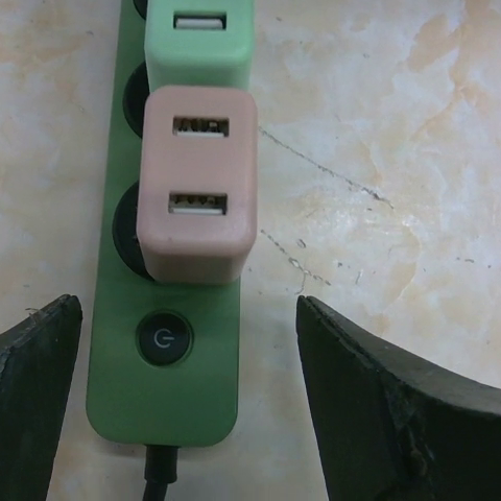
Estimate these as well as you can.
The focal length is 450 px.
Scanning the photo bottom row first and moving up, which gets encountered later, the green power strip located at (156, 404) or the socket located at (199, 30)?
The socket.

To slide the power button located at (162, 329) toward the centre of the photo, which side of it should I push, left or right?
Left.

